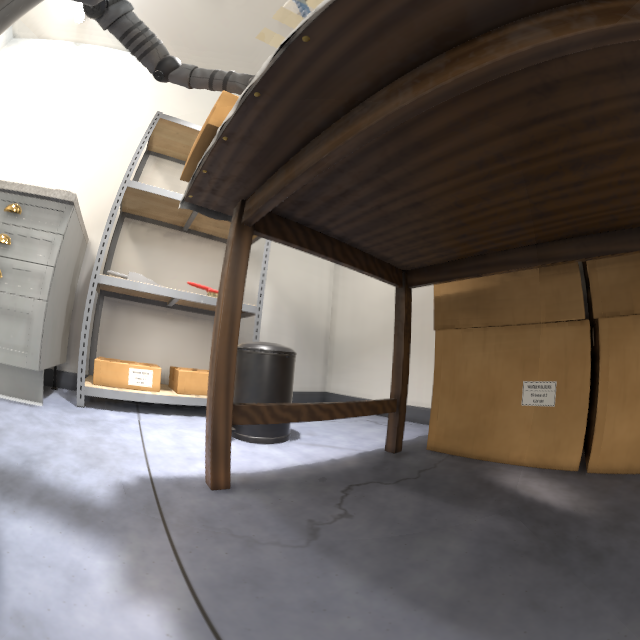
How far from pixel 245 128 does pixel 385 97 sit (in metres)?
0.24

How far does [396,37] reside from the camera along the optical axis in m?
0.21

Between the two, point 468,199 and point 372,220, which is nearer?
point 468,199

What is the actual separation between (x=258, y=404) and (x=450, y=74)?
71.3 cm

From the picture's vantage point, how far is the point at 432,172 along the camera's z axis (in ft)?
1.55

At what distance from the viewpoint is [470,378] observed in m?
0.90

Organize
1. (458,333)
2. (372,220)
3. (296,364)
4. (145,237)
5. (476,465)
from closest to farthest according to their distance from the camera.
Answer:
(372,220) < (476,465) < (458,333) < (145,237) < (296,364)

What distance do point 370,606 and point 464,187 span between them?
0.74m

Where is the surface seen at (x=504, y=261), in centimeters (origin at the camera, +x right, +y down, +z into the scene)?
(57.8, -18.3, 73.6)

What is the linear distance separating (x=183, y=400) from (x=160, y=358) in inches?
17.35

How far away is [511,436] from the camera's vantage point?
2.394 ft

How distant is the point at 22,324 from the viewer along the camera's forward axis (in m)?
0.64

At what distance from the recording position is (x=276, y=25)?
121.8 centimetres

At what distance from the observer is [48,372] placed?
1.01m

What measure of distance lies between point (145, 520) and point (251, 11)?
2.65m

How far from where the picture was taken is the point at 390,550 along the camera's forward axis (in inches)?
13.95

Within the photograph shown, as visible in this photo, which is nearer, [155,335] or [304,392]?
[155,335]

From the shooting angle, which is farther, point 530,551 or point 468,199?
point 468,199

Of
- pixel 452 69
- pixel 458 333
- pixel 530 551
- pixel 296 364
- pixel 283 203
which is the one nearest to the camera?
pixel 452 69

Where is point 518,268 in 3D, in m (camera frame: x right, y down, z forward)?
(0.604, -0.157, 0.697)

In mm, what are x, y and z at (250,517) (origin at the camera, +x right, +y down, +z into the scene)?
(-136, 385, 443)

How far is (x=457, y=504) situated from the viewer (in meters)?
0.50

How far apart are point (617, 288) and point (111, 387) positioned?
1978 mm
